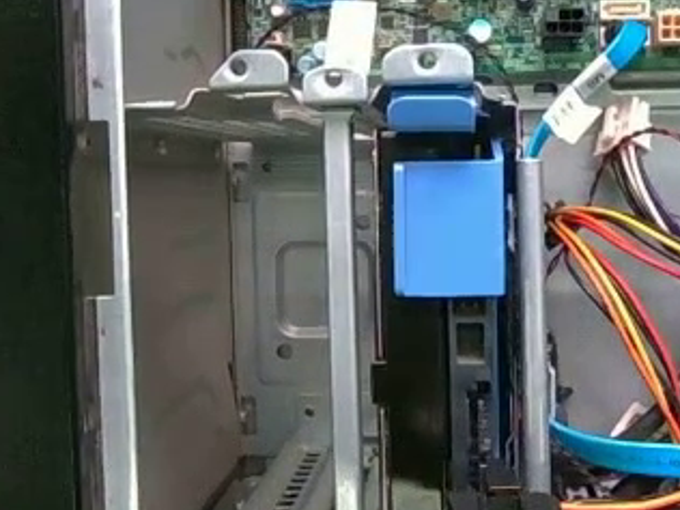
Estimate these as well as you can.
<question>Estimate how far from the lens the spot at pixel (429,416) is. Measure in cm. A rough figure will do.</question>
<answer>Roughly 17 cm.</answer>
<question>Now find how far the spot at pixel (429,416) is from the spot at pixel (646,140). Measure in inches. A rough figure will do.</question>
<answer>roughly 6 in</answer>
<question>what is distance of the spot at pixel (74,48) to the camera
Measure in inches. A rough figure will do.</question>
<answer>Close to 6 in.</answer>
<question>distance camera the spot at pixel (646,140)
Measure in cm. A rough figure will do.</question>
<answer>It's about 28 cm away.</answer>
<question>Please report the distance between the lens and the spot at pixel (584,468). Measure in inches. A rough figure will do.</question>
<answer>Close to 9 in.</answer>
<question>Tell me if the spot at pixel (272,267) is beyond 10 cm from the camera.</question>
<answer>Yes.</answer>
